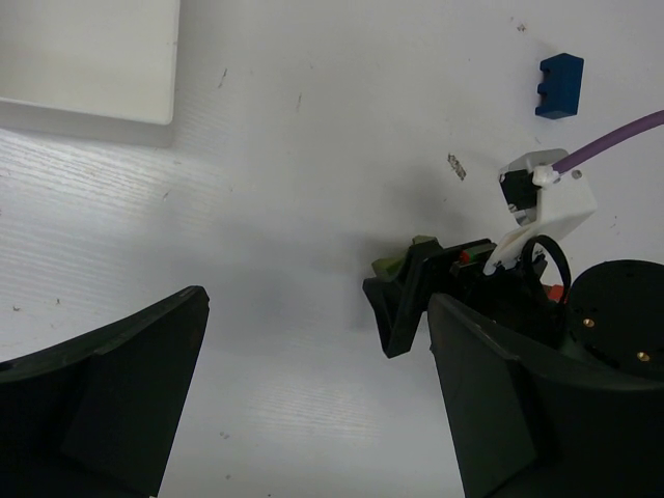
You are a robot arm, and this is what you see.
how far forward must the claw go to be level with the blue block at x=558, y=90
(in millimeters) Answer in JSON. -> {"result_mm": 320}
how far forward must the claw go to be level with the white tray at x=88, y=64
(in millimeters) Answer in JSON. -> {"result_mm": 202}
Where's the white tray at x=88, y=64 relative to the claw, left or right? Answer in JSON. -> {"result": "left"}
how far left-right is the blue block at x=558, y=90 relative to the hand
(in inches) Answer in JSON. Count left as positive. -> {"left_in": -9.5}
